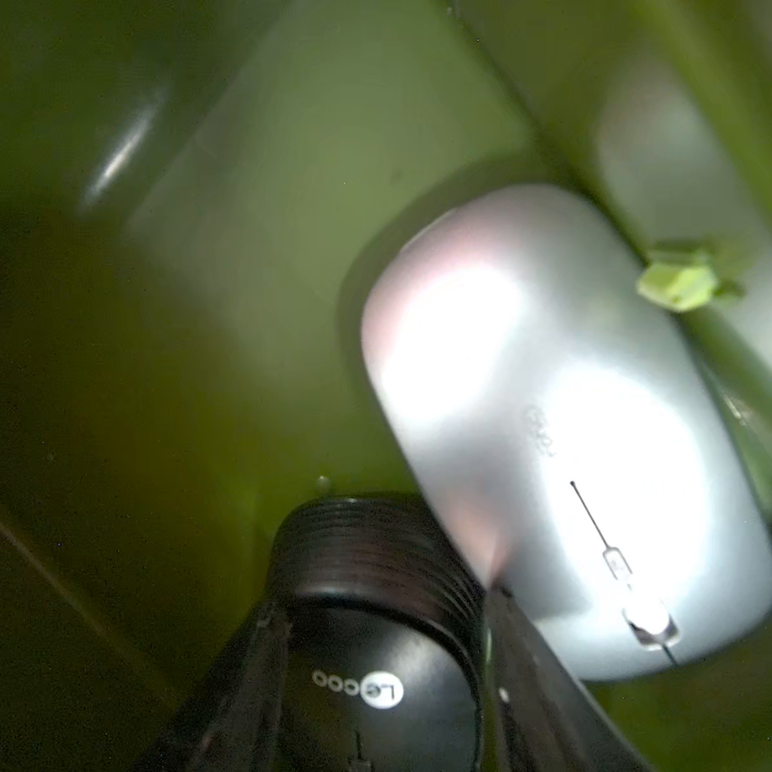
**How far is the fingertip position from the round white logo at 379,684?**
12 millimetres

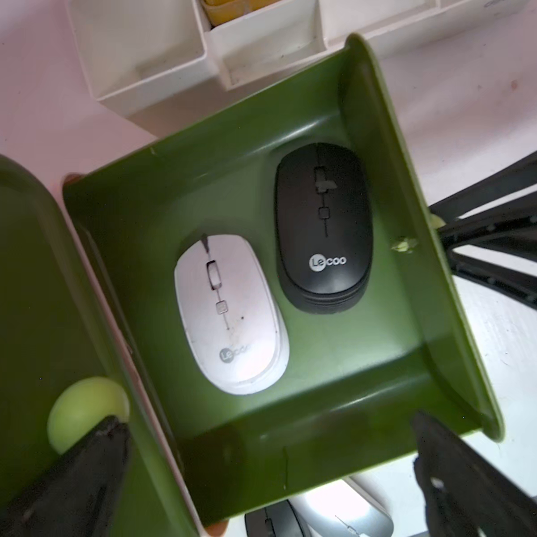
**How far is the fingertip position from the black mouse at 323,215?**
115 millimetres

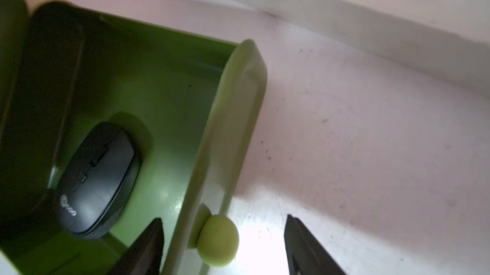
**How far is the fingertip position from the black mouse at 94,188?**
134 millimetres

